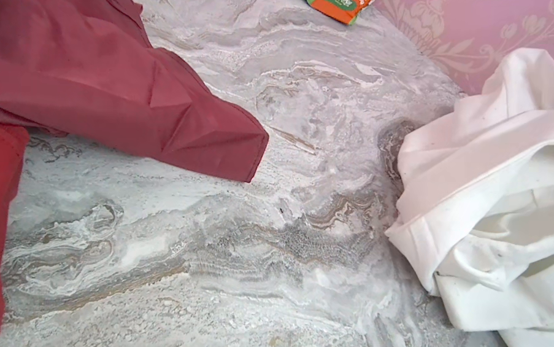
point (281, 0) distance to camera (centimetres) = 57.4
shallower of point (540, 58) and point (107, 150) = point (107, 150)
depth reading for point (363, 245) (centimetres) = 35.4
straight-line distance point (197, 88) to point (265, 179) (centimetres) = 9.3
point (197, 88) depth from viewpoint (centimetres) = 35.4
point (316, 228) z-depth (centimetres) = 34.6
camera depth of point (265, 179) (centimetres) = 36.1
3D dist point (540, 58) to point (107, 150) (centimetres) = 37.1
